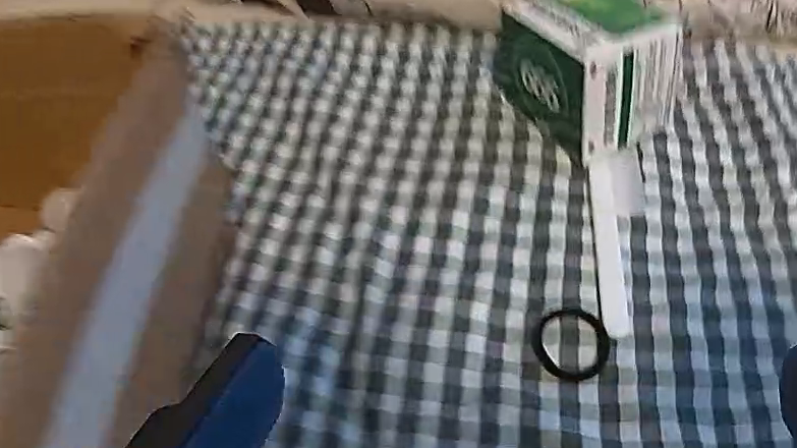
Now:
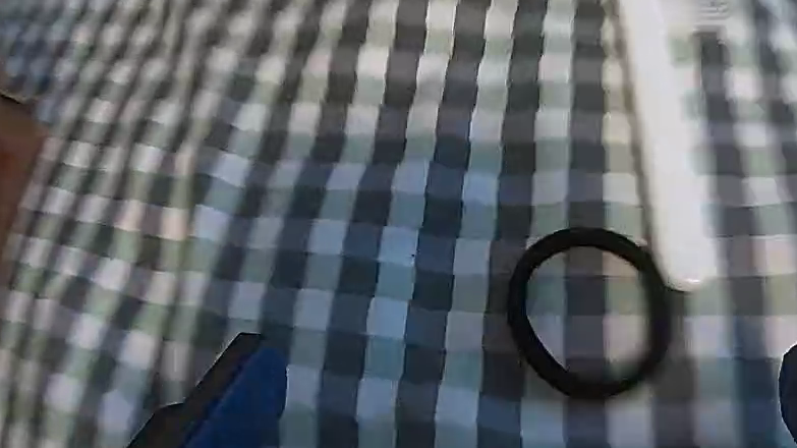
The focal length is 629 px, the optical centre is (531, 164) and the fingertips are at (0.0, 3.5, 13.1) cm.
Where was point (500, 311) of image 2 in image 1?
[528, 343]
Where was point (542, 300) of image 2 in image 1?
[549, 338]
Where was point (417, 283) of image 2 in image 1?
[488, 329]
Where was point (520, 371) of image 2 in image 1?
[538, 368]
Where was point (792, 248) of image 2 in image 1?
[669, 323]
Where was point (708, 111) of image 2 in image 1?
[633, 257]
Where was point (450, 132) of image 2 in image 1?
[504, 259]
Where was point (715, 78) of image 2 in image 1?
[639, 240]
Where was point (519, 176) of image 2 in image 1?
[538, 283]
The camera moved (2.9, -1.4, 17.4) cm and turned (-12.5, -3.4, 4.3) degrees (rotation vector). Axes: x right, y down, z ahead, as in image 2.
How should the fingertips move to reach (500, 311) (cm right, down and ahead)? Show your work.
In image 1: (528, 343)
Lens distortion: small
With the camera's turn undone = (528, 343) rotated by (12.5, 3.4, -4.3) degrees = (573, 200)
Parallax in y = 200 - 311 = -111 px
Pixels from centre = 200 - 164 = 36 px
Depth = (focal length × move down - pixels from centre × move ahead) / parallax = (629 × (-1.4) - 36 × 17.4) / (-111) = (-880.6 - 626.4) / (-111) = -1507 / (-111) = 13.6 cm
Right of the camera = (x - centre x) × depth / focal length = (500 - 531) × 13.6 / 629 = -0.7 cm
Down from the camera = (y - centre y) × depth / focal length = (311 - 164) × 13.6 / 629 = 3.2 cm
Offset = (right, down, depth) - fingertips = (-0.7, 3.2, 13.6) - (0.0, 3.5, 13.1) = (-0.7, -0.3, 0.5) cm
Is that point where the fingertips would close? maybe
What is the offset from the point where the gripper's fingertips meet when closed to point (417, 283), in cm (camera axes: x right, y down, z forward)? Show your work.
In image 1: (488, 329)
Lens distortion: small
With the camera's turn undone = (488, 329) rotated by (12.5, 3.4, -4.3) degrees = (533, 189)
Parallax in x = 533 - 417 = 116 px
Pixels from centre = 533 - 531 = 2 px
Depth = (focal length × move right - pixels from centre × move ahead) / parallax = (629 × 2.9 - 2 × 17.4) / 116 = (1824.1 - 34.8) / 116 = 1789.3 / 116 = 15.4 cm
Right of the camera = (x - centre x) × depth / focal length = (417 - 531) × 15.4 / 629 = -2.8 cm
Down from the camera = (y - centre y) × depth / focal length = (283 - 164) × 15.4 / 629 = 2.9 cm
Offset = (right, down, depth) - fingertips = (-2.8, 2.9, 15.4) - (0.0, 3.5, 13.1) = (-2.8, -0.6, 2.3) cm
Is that point where the fingertips would close? no
